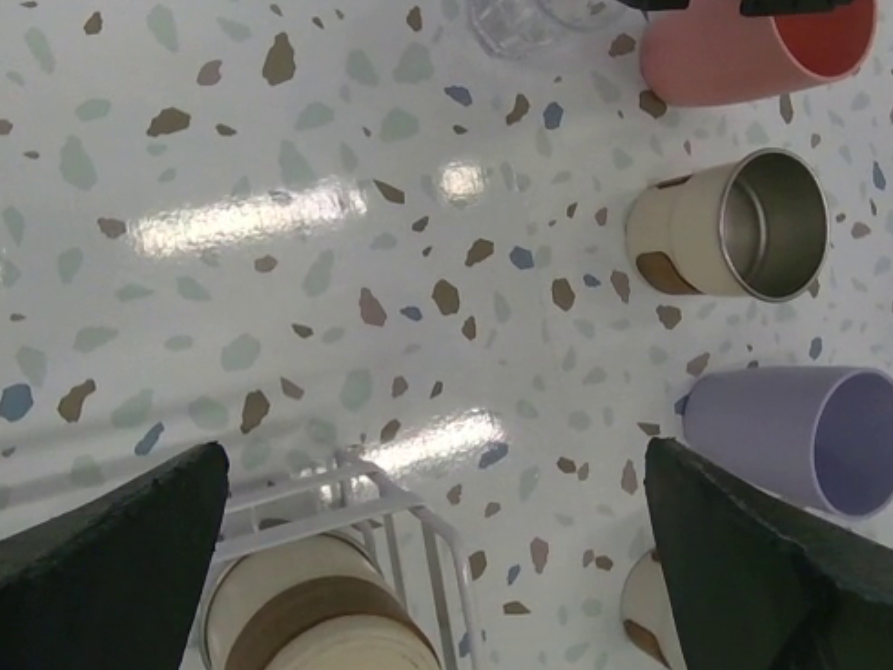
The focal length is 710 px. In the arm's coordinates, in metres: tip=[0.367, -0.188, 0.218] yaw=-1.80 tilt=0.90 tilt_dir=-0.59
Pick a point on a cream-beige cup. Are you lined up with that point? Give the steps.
Cream-beige cup: pixel (739, 228)
Where the gripper would land, going straight down: (275, 378)
Offset right in the picture ~ 0.256 m
Offset up in the picture ~ 0.082 m
Picture right, in the arm's axes = (cos(yaw), sin(yaw)) = (cos(-1.80), sin(-1.80)) = (-0.227, -0.974)
Picture up, in the arm's axes = (-sin(yaw), cos(yaw)) = (0.974, -0.227)
Move = offset right * picture right + offset up * picture up = 0.256 * (-0.227, -0.974) + 0.082 * (0.974, -0.227) = (0.022, -0.268) m
Target = tip + move = (0.367, -0.188) + (0.022, -0.268) = (0.389, -0.456) m
Length of the move = sqrt(0.022**2 + (-0.268)**2) = 0.269 m
Lined up (within 0.02 m)? 0.269 >= 0.02, so no
